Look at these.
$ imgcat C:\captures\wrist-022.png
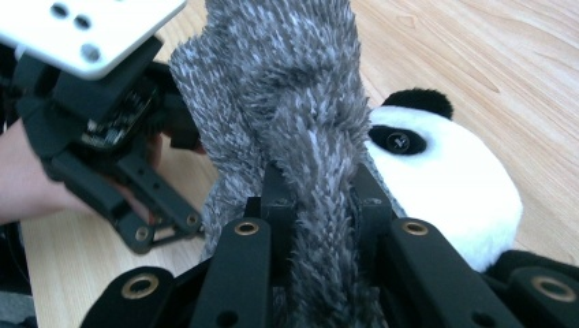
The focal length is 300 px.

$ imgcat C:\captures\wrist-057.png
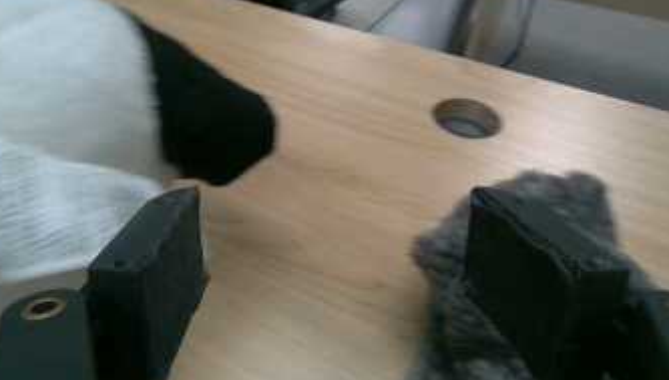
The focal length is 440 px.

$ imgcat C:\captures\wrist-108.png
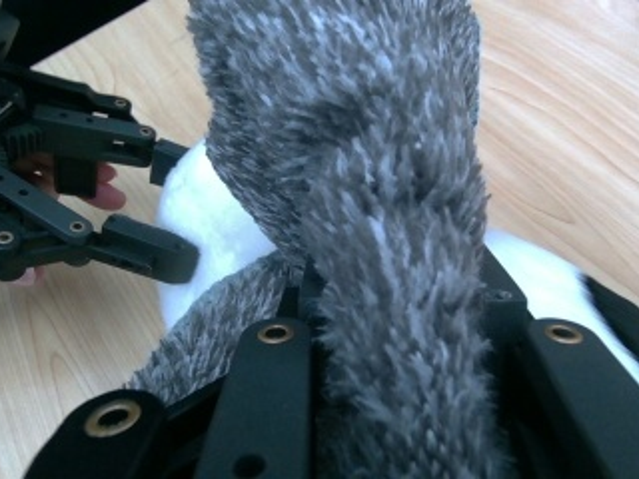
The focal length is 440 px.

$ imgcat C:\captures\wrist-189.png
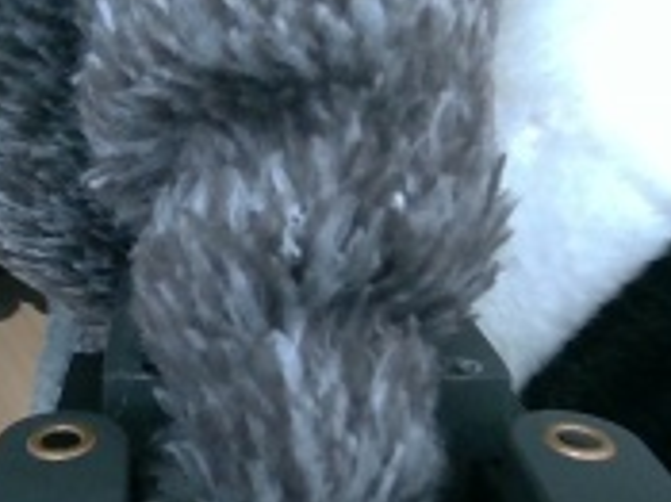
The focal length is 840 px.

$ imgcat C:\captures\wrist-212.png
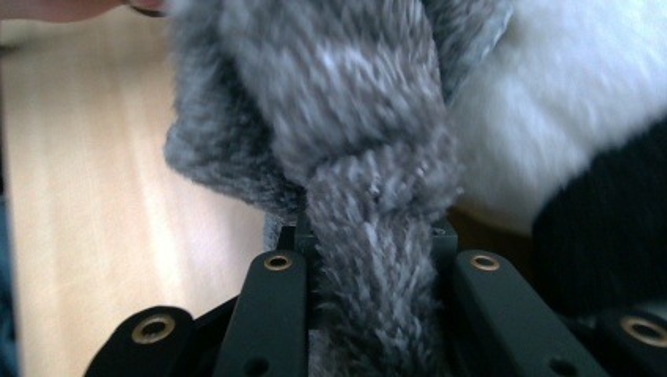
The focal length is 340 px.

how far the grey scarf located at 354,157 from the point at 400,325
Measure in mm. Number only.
36
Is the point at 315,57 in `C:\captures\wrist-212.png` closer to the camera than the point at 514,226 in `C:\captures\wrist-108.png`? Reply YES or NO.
YES
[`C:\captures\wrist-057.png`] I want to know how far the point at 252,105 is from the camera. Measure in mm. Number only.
176
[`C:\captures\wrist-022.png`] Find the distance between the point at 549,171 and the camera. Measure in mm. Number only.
202
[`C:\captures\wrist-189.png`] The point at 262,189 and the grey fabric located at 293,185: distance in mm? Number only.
3
